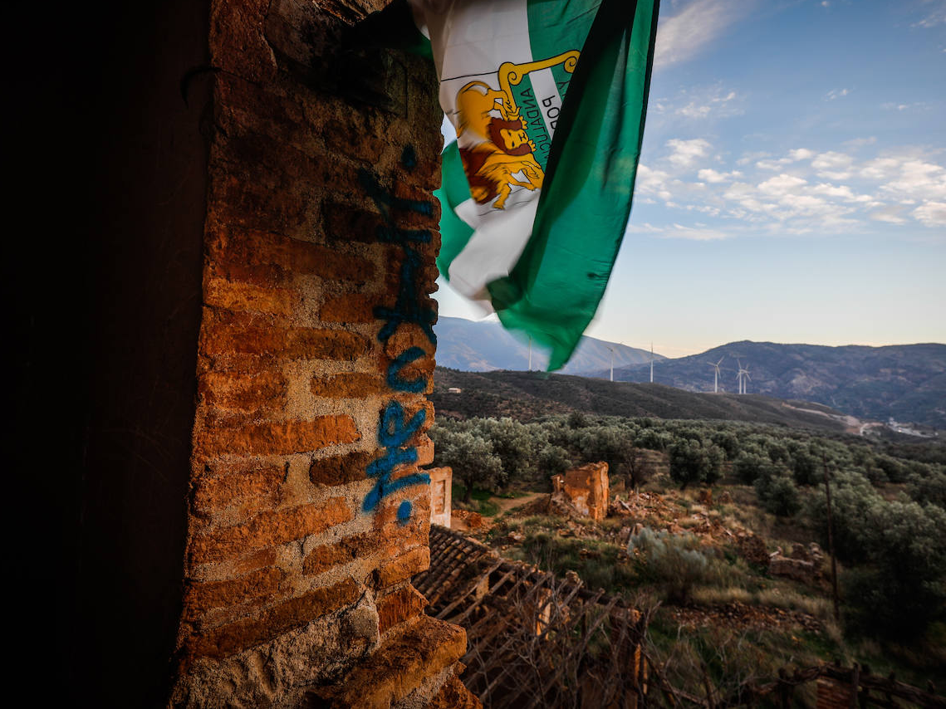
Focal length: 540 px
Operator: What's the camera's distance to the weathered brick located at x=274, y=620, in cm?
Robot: About 79.8cm.
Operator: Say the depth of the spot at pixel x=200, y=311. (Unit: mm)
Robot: About 762mm.
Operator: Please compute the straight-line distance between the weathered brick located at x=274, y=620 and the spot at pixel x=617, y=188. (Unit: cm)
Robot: About 81.9cm.
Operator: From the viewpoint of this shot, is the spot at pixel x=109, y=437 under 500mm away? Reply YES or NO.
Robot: NO.
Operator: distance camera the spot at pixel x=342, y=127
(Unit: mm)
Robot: About 873mm.
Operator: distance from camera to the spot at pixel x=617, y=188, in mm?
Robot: About 817mm.
